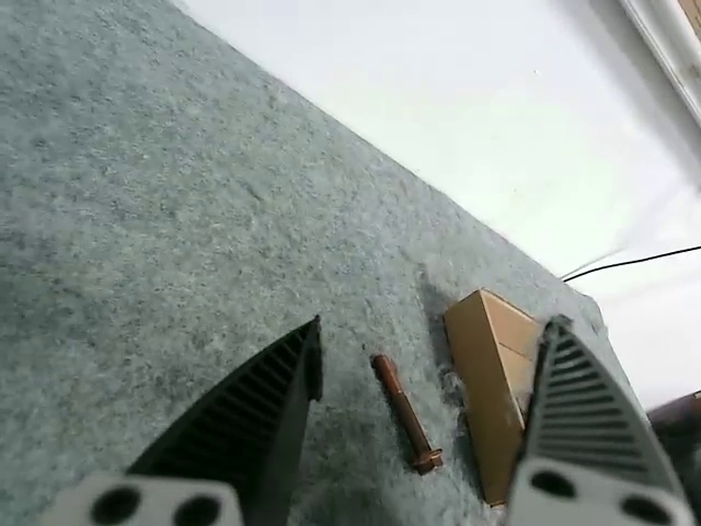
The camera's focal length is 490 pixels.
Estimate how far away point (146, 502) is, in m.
0.072
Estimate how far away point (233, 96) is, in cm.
36.9
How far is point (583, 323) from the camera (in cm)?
65.2
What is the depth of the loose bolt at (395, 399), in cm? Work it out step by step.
True span ~ 7.2 cm
Edges: (372, 358), (433, 468)
Span in the image = sqrt((433 - 372)**2 + (468 - 358)**2) = 126 px
Depth = focal length * true span / span in the image = 490 * 7.2 / 126 = 28.0 cm
